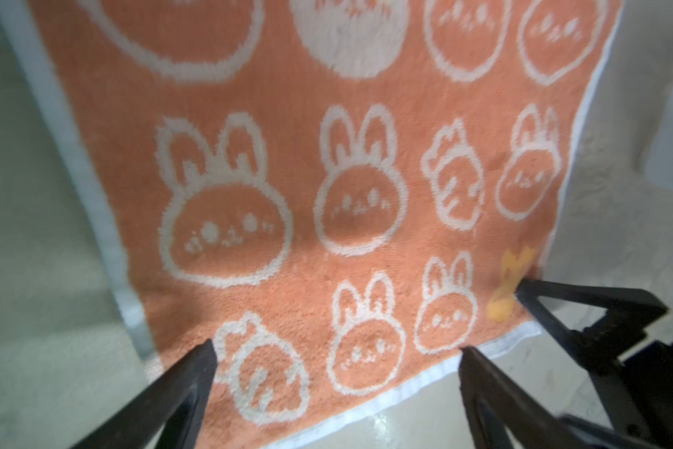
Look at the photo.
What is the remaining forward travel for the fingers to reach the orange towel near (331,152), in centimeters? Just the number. 5.5
